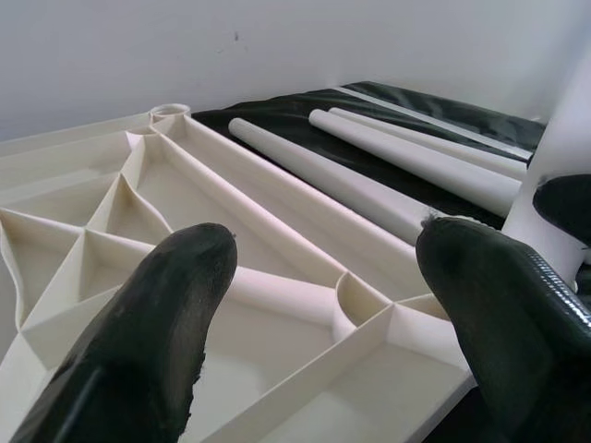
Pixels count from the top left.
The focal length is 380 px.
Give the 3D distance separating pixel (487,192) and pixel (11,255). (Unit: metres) 0.372 m
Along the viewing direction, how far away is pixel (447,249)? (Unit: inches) 3.4 in
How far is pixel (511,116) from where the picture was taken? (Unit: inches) 21.8 in
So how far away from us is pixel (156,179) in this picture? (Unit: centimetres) 35.3 cm
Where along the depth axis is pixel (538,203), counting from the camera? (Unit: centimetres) 17.1 cm
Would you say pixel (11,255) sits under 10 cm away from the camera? nope
